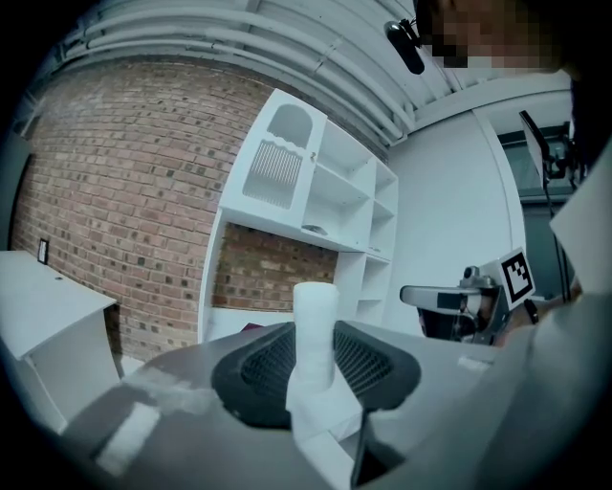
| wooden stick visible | False. |
